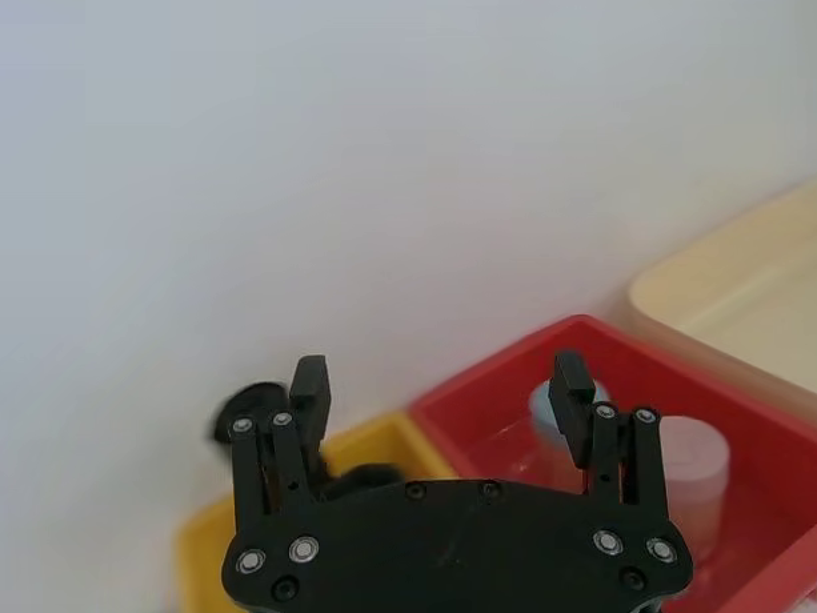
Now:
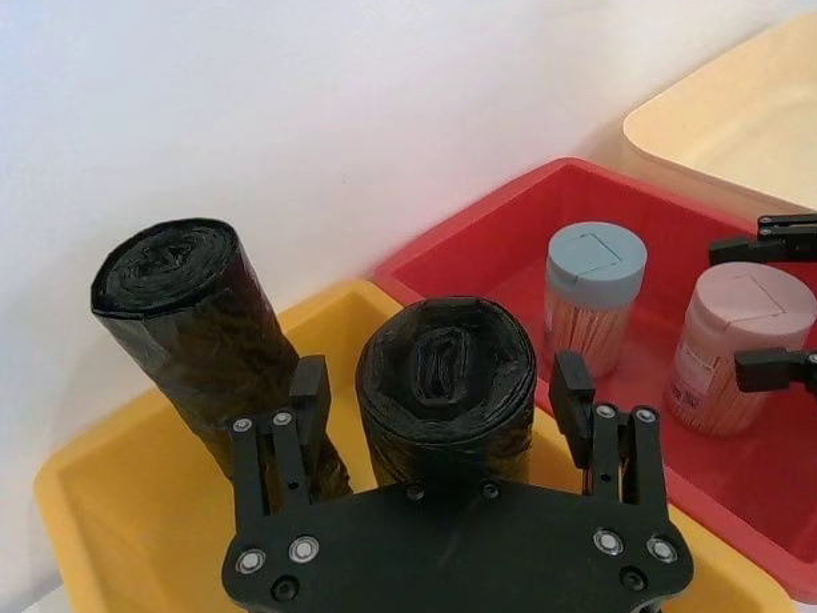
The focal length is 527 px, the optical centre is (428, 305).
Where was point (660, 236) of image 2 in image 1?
[646, 385]
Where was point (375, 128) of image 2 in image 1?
[409, 307]
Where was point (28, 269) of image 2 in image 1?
[184, 406]
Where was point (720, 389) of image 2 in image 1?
hidden
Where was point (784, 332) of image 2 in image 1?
[690, 479]
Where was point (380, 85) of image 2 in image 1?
[411, 280]
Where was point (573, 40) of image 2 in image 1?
[576, 228]
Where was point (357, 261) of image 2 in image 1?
[400, 398]
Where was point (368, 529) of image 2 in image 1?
on the gripper
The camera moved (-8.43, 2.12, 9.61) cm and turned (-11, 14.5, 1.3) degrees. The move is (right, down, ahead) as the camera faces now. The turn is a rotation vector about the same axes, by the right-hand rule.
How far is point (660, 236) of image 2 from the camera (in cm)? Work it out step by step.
Same point in image 1: (646, 385)
Lens distortion: small
With the camera's turn undone = (646, 385) rotated by (11, -14.5, -1.3) degrees = (501, 278)
Shift in x = 501 - 660 = -159 px
Pixels from centre = 501 - 428 = 73 px
Depth = (focal length * move right - pixels from centre * move ahead) / shift = (527 * (-8.43) - 73 * 9.61) / (-159) = (-4442.61 - 701.53) / (-159) = -5144.14 / (-159) = 32.4 cm
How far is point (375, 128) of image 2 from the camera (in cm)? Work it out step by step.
Same point in image 1: (409, 307)
Lens distortion: small
With the camera's turn undone = (409, 307) rotated by (11, -14.5, -1.3) degrees = (268, 204)
Shift in x = 268 - 375 = -107 px
Pixels from centre = 268 - 428 = -160 px
Depth = (focal length * move right - pixels from centre * move ahead) / shift = (527 * (-8.43) - (-160) * 9.61) / (-107) = (-4442.61 - (-1537.6)) / (-107) = -2905.01 / (-107) = 27.1 cm
